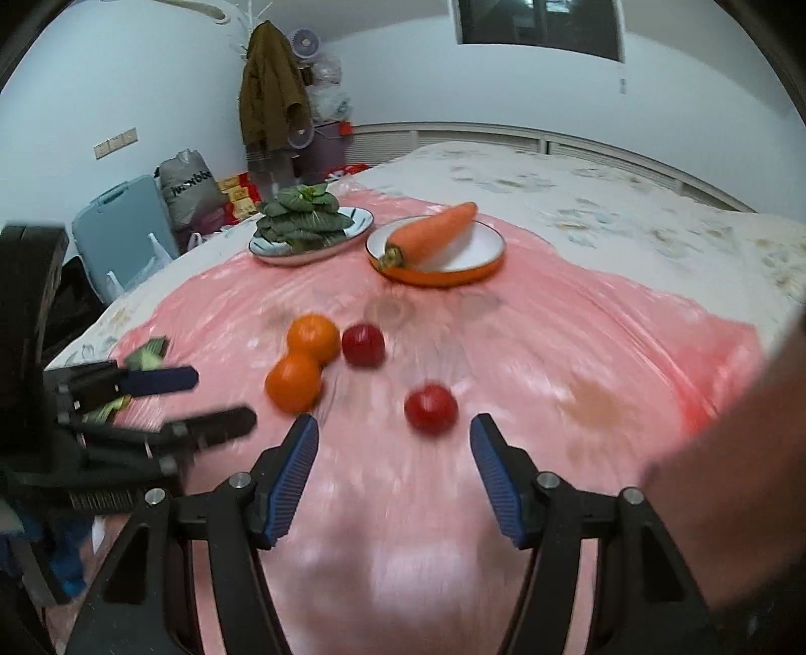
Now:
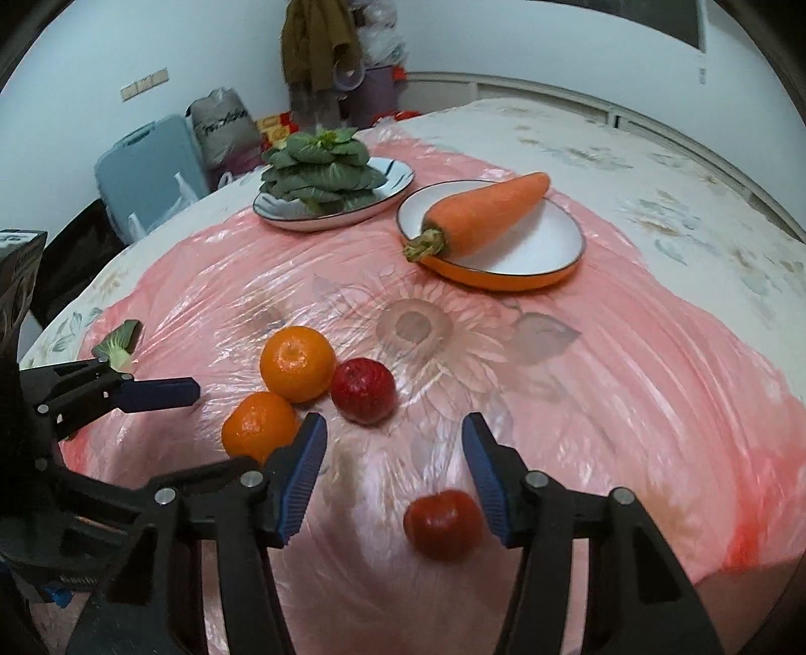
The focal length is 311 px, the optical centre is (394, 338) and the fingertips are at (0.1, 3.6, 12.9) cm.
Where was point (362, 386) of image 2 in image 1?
[364, 337]
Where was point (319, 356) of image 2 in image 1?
[329, 329]
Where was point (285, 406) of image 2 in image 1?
[311, 362]
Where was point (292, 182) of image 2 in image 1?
[284, 226]
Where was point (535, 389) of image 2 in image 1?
[480, 336]
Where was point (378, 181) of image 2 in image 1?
[347, 223]
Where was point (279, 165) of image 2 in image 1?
[272, 213]
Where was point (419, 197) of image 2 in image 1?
[379, 232]
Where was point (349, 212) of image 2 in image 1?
[328, 247]
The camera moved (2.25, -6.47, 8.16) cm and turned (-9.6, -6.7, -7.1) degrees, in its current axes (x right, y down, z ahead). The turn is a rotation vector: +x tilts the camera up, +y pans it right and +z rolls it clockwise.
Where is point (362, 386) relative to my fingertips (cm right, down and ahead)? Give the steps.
Same point in image 1: (364, 337)
Lens distortion: small
Without the rotation = (364, 337) rotated by (9.6, 6.7, 7.1) degrees = (404, 283)
Parallax in y = 283 - 386 = -103 px
Pixels from centre = 283 - 338 = -55 px
Depth = (focal length * move down - pixels from centre * move ahead) / parallax = (311 * (-6.47) - (-55) * 8.16) / (-103) = (-2012.17 - (-448.8)) / (-103) = -1563.37 / (-103) = 15.2 cm
Right of the camera = (x - centre x) * depth / focal length = (362 - 394) * 15.2 / 311 = -1.6 cm
Down from the camera = (y - centre y) * depth / focal length = (386 - 338) * 15.2 / 311 = 2.3 cm
Offset = (right, down, depth) - fingertips = (-1.6, 2.3, 15.2) - (0.1, 3.6, 12.9) = (-1.7, -1.3, 2.3) cm
Between the fingers? no
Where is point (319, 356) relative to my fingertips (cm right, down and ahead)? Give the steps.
Same point in image 1: (329, 329)
Lens distortion: small
Without the rotation = (329, 329) rotated by (9.6, 6.7, 7.1) degrees = (370, 271)
Parallax in y = 271 - 356 = -85 px
Pixels from centre = 271 - 338 = -67 px
Depth = (focal length * move down - pixels from centre * move ahead) / parallax = (311 * (-6.47) - (-67) * 8.16) / (-85) = (-2012.17 - (-546.72)) / (-85) = -1465.45 / (-85) = 17.2 cm
Right of the camera = (x - centre x) * depth / focal length = (319 - 394) * 17.2 / 311 = -4.1 cm
Down from the camera = (y - centre y) * depth / focal length = (356 - 338) * 17.2 / 311 = 1.0 cm
Offset = (right, down, depth) - fingertips = (-4.1, 1.0, 17.2) - (0.1, 3.6, 12.9) = (-4.2, -2.6, 4.3) cm
Between the fingers? no
